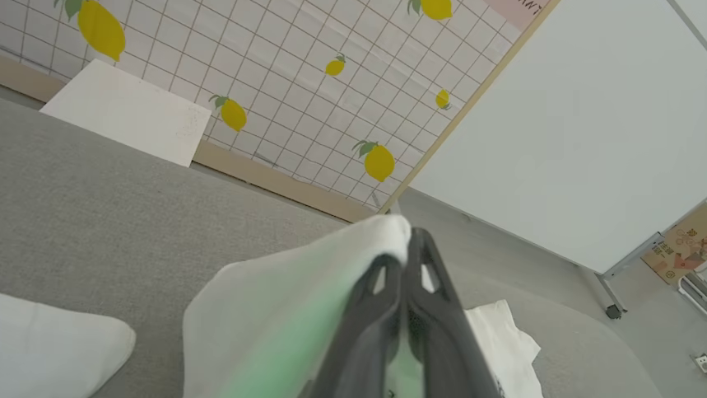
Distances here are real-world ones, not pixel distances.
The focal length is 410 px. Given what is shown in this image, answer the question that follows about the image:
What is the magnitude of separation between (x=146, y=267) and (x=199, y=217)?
0.072 metres

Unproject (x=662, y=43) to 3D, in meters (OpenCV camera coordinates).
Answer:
(0.810, -0.411, 0.979)

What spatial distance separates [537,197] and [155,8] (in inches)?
45.71

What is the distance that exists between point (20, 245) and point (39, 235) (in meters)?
0.013

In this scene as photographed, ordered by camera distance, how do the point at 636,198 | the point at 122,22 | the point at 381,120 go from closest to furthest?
the point at 122,22 → the point at 381,120 → the point at 636,198

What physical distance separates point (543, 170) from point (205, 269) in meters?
1.166

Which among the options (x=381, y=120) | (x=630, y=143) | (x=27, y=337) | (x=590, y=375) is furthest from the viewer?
(x=630, y=143)

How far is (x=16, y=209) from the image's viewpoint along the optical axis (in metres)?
0.274

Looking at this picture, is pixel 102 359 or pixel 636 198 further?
pixel 636 198

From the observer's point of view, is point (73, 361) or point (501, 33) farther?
point (501, 33)

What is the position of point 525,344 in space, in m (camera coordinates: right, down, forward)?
(0.199, 0.167, 0.440)

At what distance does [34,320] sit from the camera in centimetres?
23.0

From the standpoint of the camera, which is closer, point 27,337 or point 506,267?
point 27,337

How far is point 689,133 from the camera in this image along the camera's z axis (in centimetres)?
116.9

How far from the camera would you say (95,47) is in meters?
0.767

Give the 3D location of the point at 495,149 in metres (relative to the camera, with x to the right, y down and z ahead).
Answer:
(0.422, -0.148, 1.159)

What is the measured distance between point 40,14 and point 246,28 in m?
0.348

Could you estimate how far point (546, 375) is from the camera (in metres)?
0.438

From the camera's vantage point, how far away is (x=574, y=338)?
55.5cm

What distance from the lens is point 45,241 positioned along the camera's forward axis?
0.877 feet

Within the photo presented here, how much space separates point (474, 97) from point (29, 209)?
803mm

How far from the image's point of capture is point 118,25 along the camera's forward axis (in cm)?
74.5

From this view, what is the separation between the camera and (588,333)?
1.956 ft
